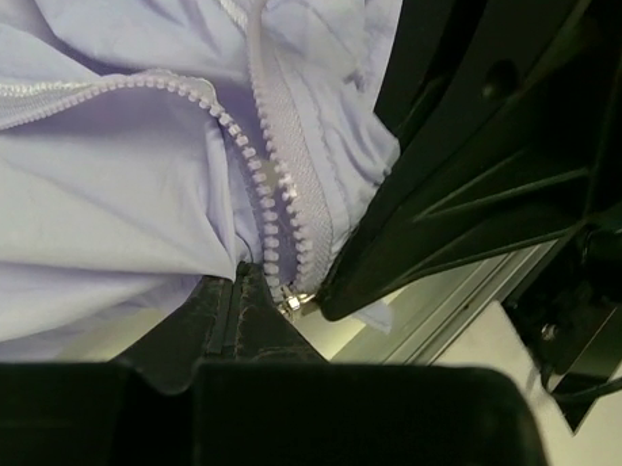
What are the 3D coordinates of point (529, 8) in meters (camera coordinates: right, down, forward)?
(0.042, -0.043, 0.105)

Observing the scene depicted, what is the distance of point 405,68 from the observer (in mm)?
135

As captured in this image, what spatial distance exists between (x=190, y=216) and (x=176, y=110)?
0.035 meters

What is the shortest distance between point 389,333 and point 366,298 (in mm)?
203

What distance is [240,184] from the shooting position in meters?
0.158

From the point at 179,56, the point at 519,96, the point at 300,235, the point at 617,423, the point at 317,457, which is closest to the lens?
the point at 317,457

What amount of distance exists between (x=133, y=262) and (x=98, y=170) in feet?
0.128

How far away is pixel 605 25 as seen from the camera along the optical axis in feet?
0.364

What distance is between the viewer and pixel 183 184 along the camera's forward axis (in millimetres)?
164

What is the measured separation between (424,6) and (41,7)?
20.0cm

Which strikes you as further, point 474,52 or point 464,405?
point 474,52

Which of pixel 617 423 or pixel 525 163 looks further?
pixel 617 423

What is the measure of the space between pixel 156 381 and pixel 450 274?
33.7 centimetres

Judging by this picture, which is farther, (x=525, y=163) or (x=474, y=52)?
(x=525, y=163)

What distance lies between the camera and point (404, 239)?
14.7 cm

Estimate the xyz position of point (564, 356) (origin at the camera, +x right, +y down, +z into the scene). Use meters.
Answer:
(0.188, 0.092, 0.418)

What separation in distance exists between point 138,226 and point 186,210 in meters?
0.019

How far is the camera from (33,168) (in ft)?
0.625

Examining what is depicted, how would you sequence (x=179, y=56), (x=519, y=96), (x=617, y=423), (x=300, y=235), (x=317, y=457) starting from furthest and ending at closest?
(x=617, y=423), (x=179, y=56), (x=300, y=235), (x=519, y=96), (x=317, y=457)

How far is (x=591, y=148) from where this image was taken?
0.449ft

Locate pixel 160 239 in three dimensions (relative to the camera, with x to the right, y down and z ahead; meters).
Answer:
(-0.047, 0.002, 0.163)

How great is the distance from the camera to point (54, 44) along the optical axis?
24.2 centimetres

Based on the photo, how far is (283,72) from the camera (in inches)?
6.05
